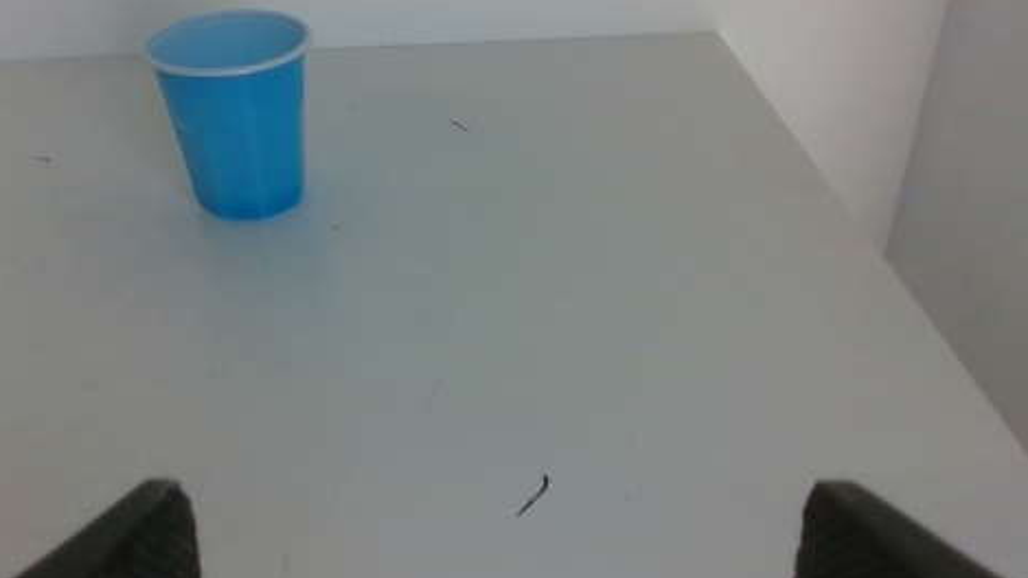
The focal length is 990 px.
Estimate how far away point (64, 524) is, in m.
0.304
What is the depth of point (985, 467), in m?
0.314
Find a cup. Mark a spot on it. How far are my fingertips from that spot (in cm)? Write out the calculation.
Where the fingertips would meet: pixel (505, 544), depth ≈ 11.9 cm
Cup: pixel (237, 128), depth ≈ 42.9 cm
Ahead = object depth − fingertip depth = 42.9 − 11.9 = 31.0 cm
Right of the fingertips ≈ -9.8 cm
Down from the fingertips ≈ -9.7 cm
Distance = √(ahead² + right² + down²) = √(31.0² + (-9.8)² + (-9.7)²) = 33.9 cm
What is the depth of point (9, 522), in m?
0.305
